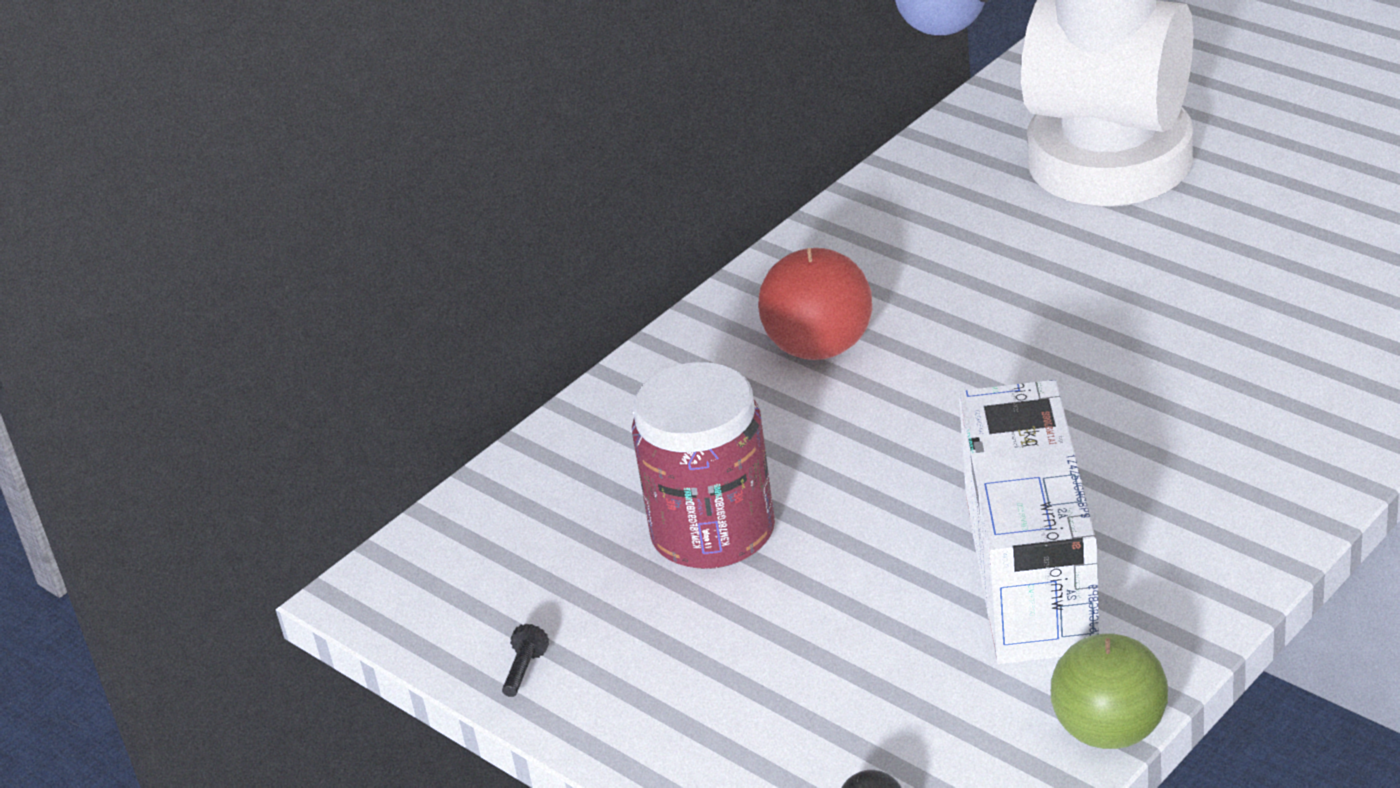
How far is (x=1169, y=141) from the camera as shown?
188.6 cm

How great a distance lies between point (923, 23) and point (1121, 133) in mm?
413

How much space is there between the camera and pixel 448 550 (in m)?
1.666

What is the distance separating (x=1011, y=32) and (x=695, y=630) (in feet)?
7.815

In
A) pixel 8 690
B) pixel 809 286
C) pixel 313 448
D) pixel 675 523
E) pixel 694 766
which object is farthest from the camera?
pixel 8 690

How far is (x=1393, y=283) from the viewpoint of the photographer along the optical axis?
1772mm

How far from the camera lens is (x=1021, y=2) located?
3.869 metres

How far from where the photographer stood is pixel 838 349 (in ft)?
5.758

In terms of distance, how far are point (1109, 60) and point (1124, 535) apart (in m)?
0.408

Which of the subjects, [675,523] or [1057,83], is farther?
[1057,83]

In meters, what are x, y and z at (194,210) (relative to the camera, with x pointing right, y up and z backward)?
(-0.367, 0.133, -1.805)

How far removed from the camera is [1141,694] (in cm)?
141.8

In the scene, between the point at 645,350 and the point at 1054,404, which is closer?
the point at 1054,404

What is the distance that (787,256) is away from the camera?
176.6cm

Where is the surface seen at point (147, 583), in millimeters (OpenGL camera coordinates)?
(-421, -145, -1896)

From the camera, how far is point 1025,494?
1499mm

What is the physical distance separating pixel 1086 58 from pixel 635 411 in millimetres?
491
